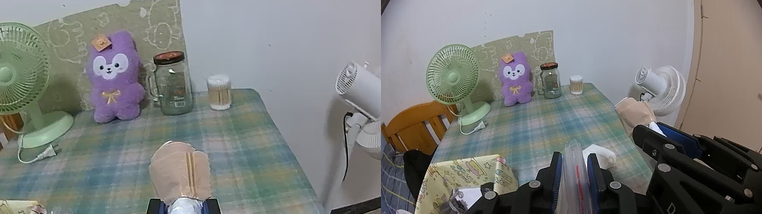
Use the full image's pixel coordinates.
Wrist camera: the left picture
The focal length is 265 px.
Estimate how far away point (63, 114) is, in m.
0.692
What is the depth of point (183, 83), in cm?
59.8
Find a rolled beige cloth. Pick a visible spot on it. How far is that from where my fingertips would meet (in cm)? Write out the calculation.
Where the fingertips would meet: at (183, 213), depth ≈ 12.9 cm
Rolled beige cloth: at (180, 169), depth ≈ 12.3 cm
Ahead = object depth - fingertip depth = 12.3 - 12.9 = -0.6 cm
Right of the fingertips ≈ -0.2 cm
Down from the fingertips ≈ -2.3 cm
Total distance = √(ahead² + right² + down²) = √((-0.6)² + (-0.2)² + (-2.3)²) = 2.4 cm
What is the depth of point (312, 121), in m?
0.775
